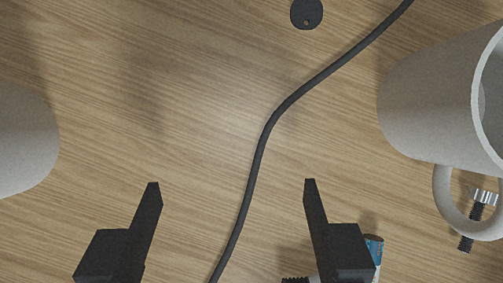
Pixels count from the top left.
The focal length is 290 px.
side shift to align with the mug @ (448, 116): Right by 102 mm
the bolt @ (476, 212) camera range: 200 mm
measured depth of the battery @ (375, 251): 196 mm
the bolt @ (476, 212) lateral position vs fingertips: Right by 166 mm
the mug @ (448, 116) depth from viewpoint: 135 mm
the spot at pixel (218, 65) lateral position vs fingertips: Left by 10 mm
